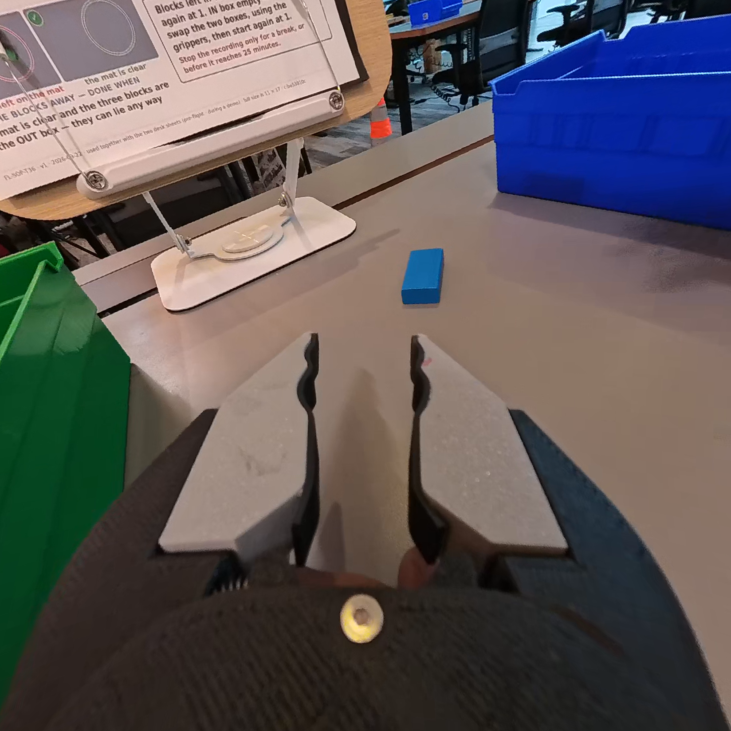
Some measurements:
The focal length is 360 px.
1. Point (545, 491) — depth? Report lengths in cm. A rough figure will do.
7 cm
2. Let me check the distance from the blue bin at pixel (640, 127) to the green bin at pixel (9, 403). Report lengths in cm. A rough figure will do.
43 cm
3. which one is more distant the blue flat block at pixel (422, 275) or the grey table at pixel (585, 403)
the blue flat block
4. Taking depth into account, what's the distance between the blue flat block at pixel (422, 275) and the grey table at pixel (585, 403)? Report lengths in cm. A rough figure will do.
15 cm
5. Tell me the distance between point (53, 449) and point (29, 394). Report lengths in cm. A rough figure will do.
3 cm
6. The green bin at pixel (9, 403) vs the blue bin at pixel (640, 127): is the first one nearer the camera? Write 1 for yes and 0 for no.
1
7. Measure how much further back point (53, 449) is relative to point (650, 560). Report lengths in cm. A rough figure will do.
10 cm
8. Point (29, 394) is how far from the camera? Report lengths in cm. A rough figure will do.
16 cm
